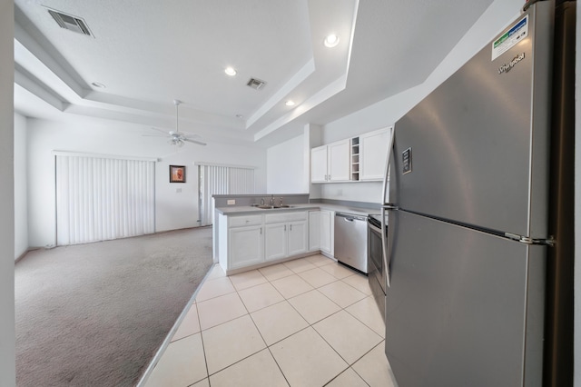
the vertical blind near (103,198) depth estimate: 4.46 m
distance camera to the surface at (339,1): 1.95 m
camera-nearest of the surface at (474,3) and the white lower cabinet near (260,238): the surface at (474,3)
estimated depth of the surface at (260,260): 3.09 m
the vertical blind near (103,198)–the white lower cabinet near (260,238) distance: 3.78 m
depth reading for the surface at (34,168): 3.90 m
